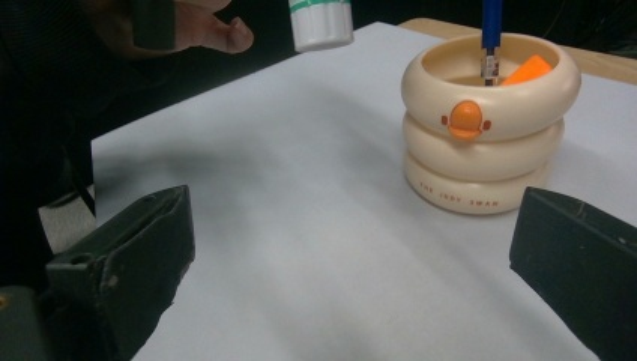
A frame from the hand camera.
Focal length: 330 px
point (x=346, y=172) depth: 30.0 cm
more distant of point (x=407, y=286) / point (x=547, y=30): point (x=547, y=30)
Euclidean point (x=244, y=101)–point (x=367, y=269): 31.4 cm
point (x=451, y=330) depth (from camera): 18.3 cm
